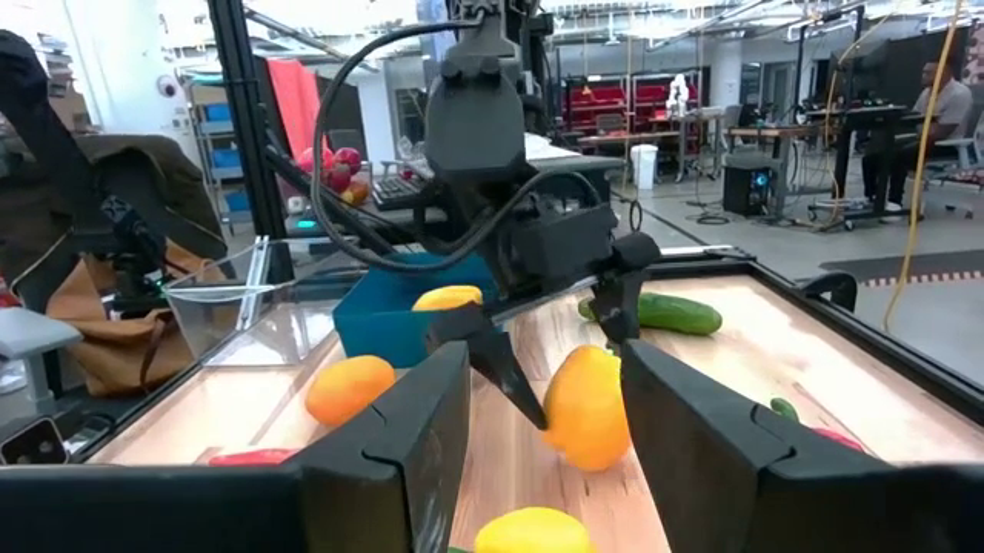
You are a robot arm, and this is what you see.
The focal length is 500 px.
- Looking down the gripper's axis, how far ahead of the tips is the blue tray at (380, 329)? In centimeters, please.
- Roughly 37.8 cm.
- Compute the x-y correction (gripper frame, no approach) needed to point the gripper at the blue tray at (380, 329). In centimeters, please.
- Left by 13.6 cm / down by 17.8 cm.
